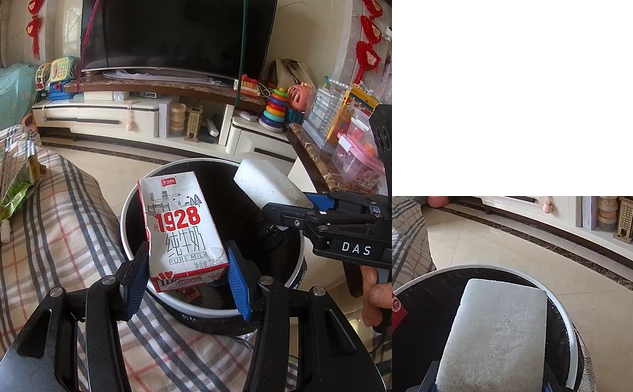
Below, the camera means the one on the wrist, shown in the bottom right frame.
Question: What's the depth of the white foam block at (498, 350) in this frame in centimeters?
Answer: about 10.4 cm

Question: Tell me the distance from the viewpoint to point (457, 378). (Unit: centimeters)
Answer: about 9.4 cm

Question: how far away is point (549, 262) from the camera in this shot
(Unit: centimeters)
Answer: about 102.7 cm

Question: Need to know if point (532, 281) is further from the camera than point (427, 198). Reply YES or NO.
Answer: NO

